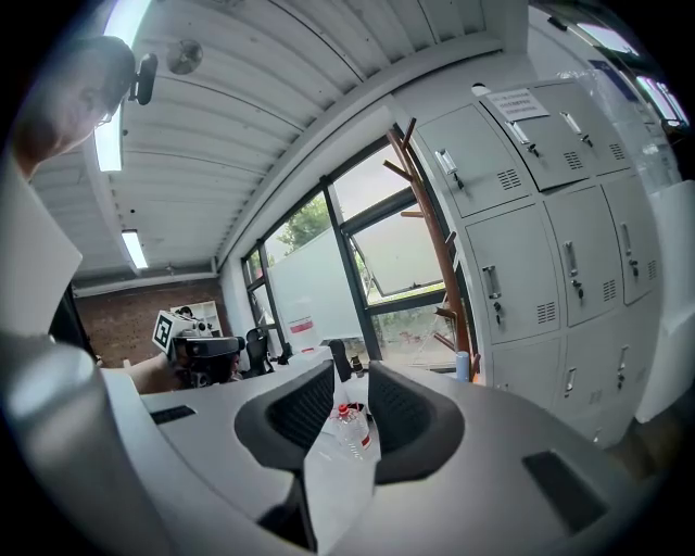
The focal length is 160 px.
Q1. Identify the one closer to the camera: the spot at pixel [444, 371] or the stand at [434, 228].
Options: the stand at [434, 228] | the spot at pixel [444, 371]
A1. the stand at [434, 228]

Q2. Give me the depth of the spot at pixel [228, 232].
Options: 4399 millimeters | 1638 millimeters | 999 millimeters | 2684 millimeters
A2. 2684 millimeters

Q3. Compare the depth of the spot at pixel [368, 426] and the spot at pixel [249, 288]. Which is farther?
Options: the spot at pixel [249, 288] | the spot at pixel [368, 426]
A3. the spot at pixel [249, 288]

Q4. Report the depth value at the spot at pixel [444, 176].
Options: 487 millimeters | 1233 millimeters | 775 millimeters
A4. 487 millimeters

